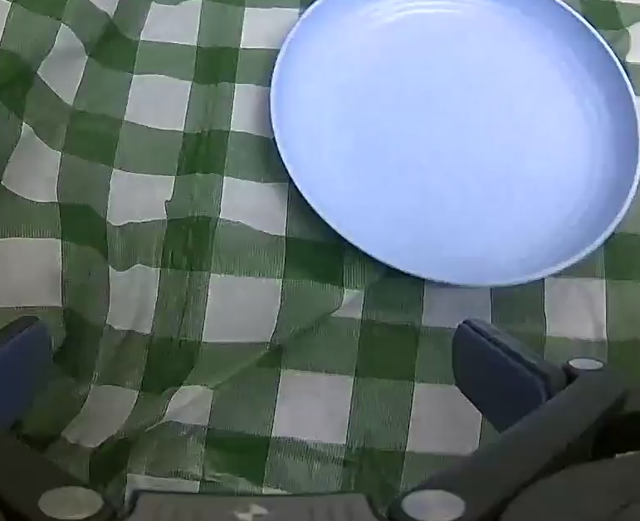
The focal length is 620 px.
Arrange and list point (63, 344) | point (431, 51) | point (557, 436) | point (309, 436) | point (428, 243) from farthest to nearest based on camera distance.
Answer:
point (431, 51), point (428, 243), point (309, 436), point (63, 344), point (557, 436)

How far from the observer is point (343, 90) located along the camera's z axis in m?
0.32

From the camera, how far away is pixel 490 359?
0.417 feet

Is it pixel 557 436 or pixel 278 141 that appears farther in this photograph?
pixel 278 141

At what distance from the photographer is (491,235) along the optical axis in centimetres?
29.3

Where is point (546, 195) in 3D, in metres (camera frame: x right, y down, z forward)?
(0.116, -0.030, 0.299)

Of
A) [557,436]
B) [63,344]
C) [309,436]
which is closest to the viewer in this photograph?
[557,436]

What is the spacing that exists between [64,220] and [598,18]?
1.094 feet

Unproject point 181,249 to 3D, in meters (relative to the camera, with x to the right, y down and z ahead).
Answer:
(-0.064, -0.004, 0.279)

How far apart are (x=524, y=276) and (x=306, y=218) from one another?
105 millimetres

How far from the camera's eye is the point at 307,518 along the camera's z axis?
64 millimetres

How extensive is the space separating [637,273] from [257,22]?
253 mm

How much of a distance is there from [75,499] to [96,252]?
210 millimetres

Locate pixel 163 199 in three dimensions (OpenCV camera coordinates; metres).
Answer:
(-0.076, -0.029, 0.292)

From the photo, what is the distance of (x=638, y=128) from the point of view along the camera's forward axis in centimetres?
28.8

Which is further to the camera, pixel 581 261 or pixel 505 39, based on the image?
pixel 505 39

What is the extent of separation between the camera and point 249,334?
0.27 m

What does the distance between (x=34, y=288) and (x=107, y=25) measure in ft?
0.51

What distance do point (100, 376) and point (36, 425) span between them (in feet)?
0.11

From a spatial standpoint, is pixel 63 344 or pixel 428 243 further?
pixel 428 243

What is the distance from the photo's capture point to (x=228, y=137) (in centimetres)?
30.8

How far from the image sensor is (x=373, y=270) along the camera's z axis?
285mm

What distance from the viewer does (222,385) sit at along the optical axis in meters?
0.27
